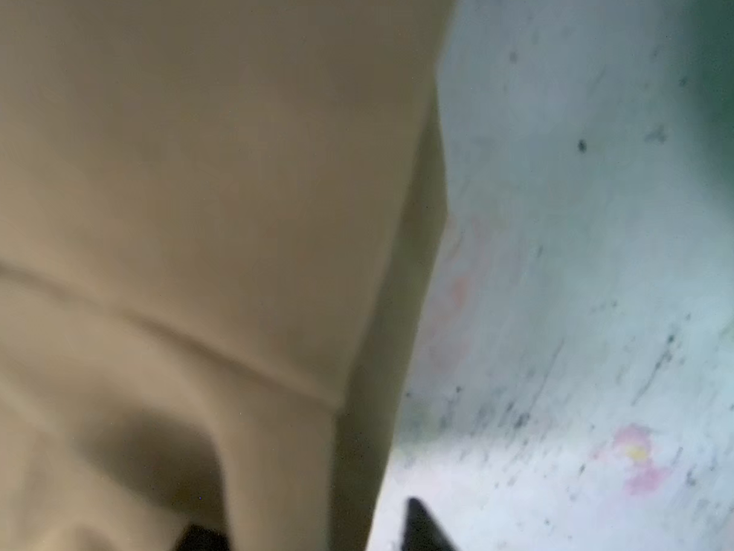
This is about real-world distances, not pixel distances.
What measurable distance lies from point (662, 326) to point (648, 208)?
0.034 meters

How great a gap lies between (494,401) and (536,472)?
0.028 m

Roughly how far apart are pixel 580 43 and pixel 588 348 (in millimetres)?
74

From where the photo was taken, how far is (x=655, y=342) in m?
0.132

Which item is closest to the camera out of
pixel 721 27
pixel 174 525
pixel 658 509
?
pixel 174 525

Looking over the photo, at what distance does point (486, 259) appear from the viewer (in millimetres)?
111

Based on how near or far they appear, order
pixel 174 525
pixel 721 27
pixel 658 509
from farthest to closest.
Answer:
pixel 658 509 > pixel 721 27 > pixel 174 525

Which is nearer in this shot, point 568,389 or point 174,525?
point 174,525

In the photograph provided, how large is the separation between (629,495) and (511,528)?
4.0 cm

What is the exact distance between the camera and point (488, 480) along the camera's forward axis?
0.128m

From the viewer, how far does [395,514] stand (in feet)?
0.400

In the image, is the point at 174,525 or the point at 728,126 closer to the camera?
the point at 174,525

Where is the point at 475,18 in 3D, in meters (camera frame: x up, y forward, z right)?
(0.054, 0.097, 0.023)

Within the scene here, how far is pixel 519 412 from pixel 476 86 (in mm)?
83

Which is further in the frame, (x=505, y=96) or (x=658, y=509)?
(x=658, y=509)

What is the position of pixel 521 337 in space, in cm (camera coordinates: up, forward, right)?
(-1.6, 11.9, 4.1)

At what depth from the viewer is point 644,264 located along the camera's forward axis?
4.90 inches

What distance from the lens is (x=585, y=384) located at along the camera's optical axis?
12.9 cm

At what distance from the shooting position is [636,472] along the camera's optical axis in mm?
142

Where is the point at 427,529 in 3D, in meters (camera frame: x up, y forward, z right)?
(-0.047, 0.083, 0.011)

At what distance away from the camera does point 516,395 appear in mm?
123

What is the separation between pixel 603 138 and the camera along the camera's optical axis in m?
0.112

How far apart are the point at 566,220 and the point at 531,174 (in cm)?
1.6
